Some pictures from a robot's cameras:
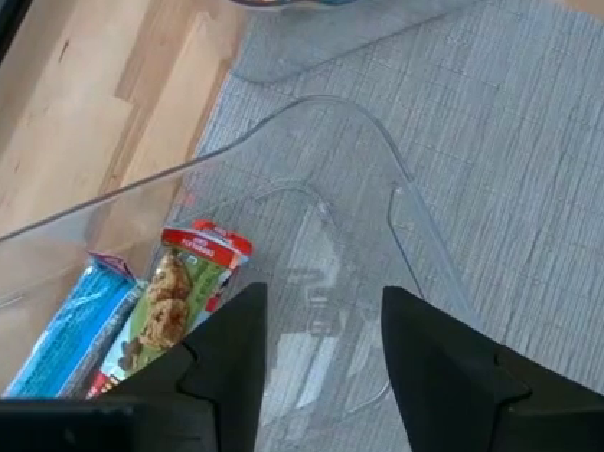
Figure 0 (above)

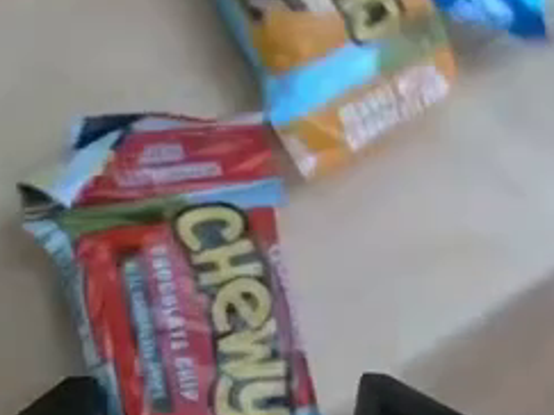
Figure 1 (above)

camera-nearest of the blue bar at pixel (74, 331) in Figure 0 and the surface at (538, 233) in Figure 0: the blue bar at pixel (74, 331) in Figure 0
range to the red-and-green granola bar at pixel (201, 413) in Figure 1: 98 millimetres
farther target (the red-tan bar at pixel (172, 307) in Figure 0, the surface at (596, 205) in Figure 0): the surface at (596, 205) in Figure 0
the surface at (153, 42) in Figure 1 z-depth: 136 millimetres
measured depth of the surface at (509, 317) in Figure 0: 295 millimetres
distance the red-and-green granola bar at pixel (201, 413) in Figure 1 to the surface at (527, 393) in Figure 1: 79 millimetres
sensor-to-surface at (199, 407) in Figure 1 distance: 98 millimetres
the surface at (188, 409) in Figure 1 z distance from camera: 97 millimetres
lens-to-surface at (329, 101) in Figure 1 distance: 135 millimetres
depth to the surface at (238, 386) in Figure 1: 101 millimetres
